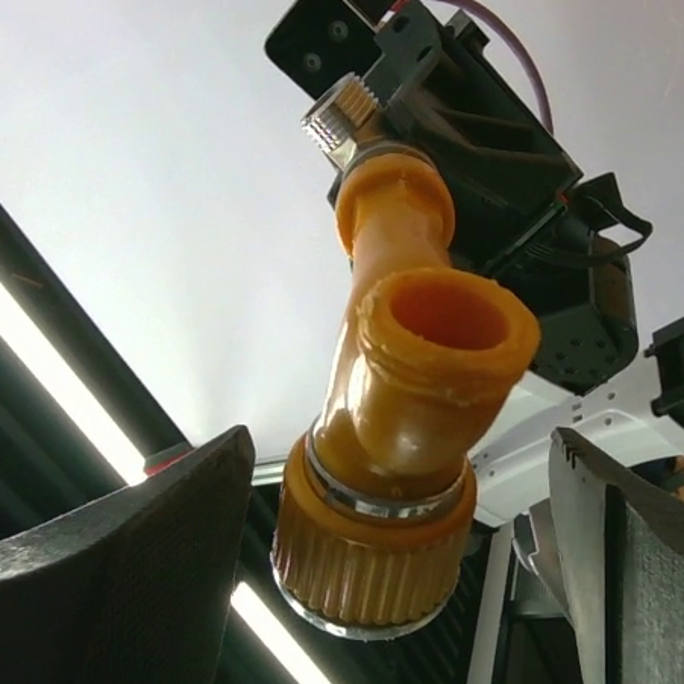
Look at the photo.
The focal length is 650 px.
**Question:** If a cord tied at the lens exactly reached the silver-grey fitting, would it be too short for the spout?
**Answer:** no

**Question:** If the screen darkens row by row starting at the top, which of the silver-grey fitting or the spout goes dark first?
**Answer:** the silver-grey fitting

